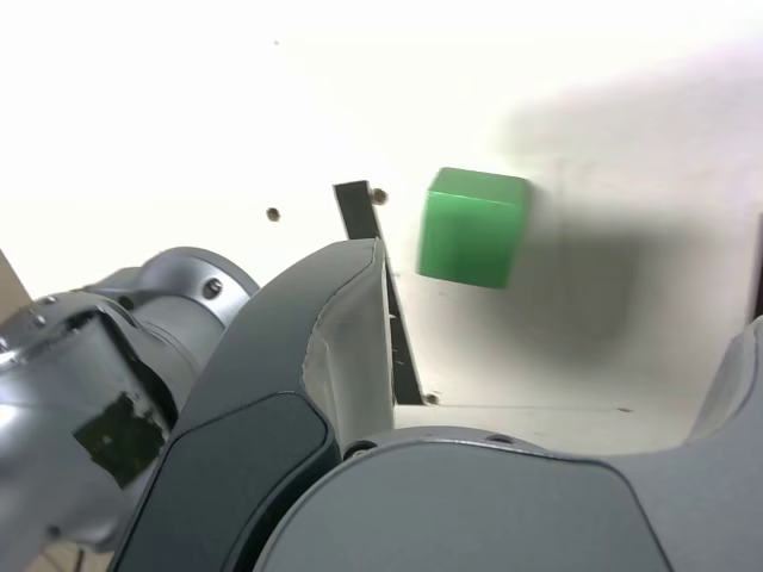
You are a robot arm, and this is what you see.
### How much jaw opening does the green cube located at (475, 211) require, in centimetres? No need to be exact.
4 cm.

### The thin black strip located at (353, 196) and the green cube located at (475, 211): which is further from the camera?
The thin black strip.

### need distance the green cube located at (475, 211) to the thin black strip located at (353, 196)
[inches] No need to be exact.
3 in.

